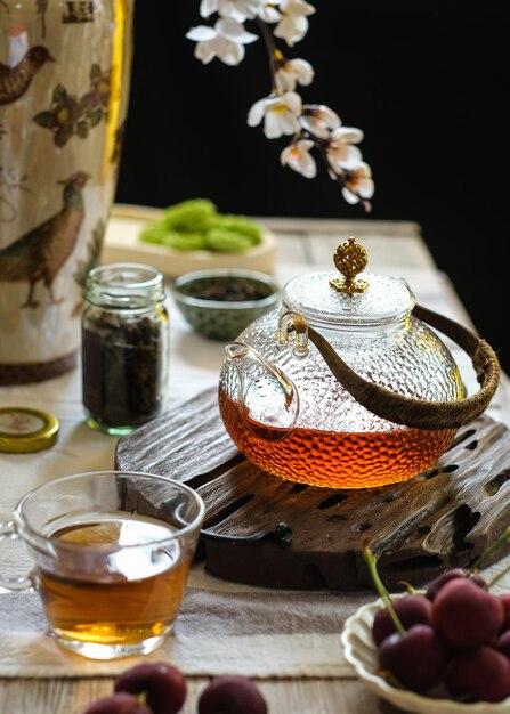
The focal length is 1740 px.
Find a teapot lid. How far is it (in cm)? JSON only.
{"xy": [348, 293], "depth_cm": 111.3}
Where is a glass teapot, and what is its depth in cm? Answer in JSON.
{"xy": [349, 380], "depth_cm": 105.6}
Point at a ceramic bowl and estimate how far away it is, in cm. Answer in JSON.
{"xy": [224, 300], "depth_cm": 147.8}
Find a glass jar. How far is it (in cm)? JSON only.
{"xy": [123, 346], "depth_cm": 124.2}
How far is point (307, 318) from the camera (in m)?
1.10
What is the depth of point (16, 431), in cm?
123.5
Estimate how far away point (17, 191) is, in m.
1.27
